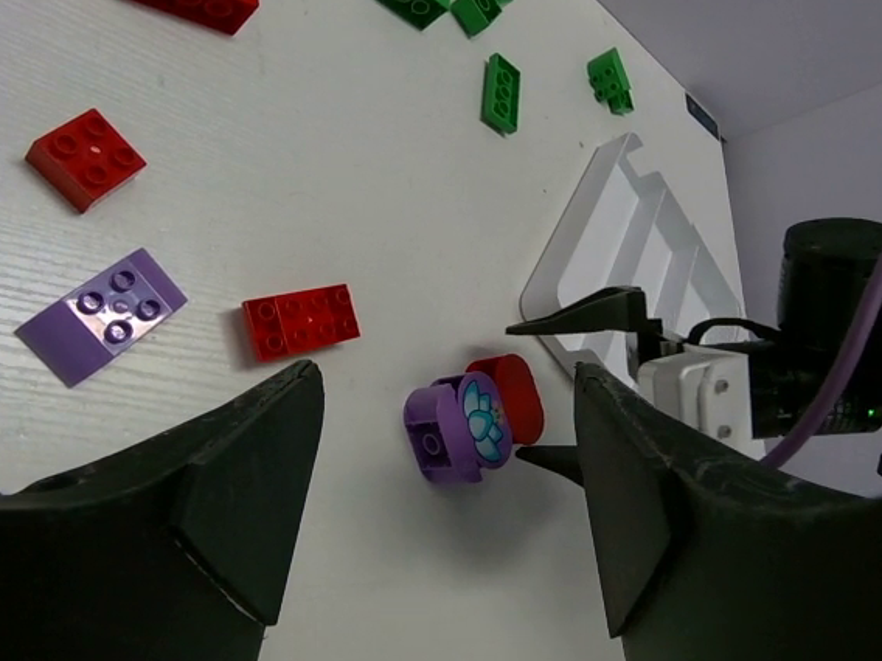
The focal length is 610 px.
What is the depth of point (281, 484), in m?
0.12
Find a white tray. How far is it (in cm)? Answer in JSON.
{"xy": [623, 231], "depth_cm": 62.9}
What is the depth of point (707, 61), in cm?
80.3
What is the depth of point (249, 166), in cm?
33.9
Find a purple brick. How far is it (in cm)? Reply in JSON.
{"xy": [98, 320], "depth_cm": 25.4}
